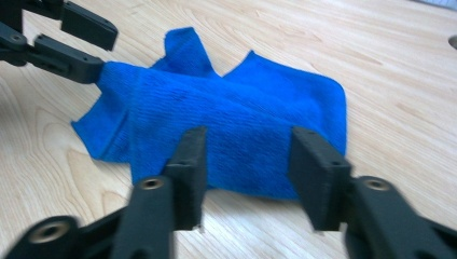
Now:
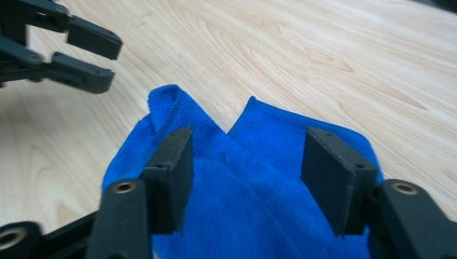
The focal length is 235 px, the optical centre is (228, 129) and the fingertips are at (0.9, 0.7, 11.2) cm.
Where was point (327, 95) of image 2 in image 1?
[300, 58]
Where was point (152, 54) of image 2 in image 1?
[144, 35]
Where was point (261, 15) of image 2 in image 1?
[240, 4]
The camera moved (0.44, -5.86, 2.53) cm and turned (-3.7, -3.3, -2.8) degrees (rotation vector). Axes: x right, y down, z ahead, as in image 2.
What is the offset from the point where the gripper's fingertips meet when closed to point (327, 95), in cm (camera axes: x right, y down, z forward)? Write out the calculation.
Match in image 1: (300, 58)
Lens distortion: small
Without the rotation = (300, 58) rotated by (3.7, 3.3, 2.8) degrees = (321, 44)
Shift in y = 44 − 95 = -51 px
Pixels from centre = 44 − 129 = -85 px
Depth = (focal length × move down − pixels from centre × move ahead) / shift = (235 × (-5.86) − (-85) × 2.53) / (-51) = (-1377.1 − (-215.05)) / (-51) = -1162.05 / (-51) = 22.8 cm
Right of the camera = (x − centre x) × depth / focal length = (327 − 228) × 22.8 / 235 = 9.6 cm
Down from the camera = (y − centre y) × depth / focal length = (95 − 129) × 22.8 / 235 = -3.3 cm
Offset = (right, down, depth) − fingertips = (9.6, -3.3, 22.8) − (0.9, 0.7, 11.2) = (8.7, -4.0, 11.6) cm
Between the fingers? no
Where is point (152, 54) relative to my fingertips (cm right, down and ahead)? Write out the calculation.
Match in image 1: (144, 35)
Lens distortion: small
Without the rotation = (144, 35) rotated by (3.7, 3.3, 2.8) degrees = (162, 15)
Shift in y = 15 − 54 = -39 px
Pixels from centre = 15 − 129 = -114 px
Depth = (focal length × move down − pixels from centre × move ahead) / shift = (235 × (-5.86) − (-114) × 2.53) / (-39) = (-1377.1 − (-288.42)) / (-39) = -1088.68 / (-39) = 27.9 cm
Right of the camera = (x − centre x) × depth / focal length = (152 − 228) × 27.9 / 235 = -9.0 cm
Down from the camera = (y − centre y) × depth / focal length = (54 − 129) × 27.9 / 235 = -8.9 cm
Offset = (right, down, depth) − fingertips = (-9.0, -8.9, 27.9) − (0.9, 0.7, 11.2) = (-9.9, -9.6, 16.7) cm
Between the fingers? no
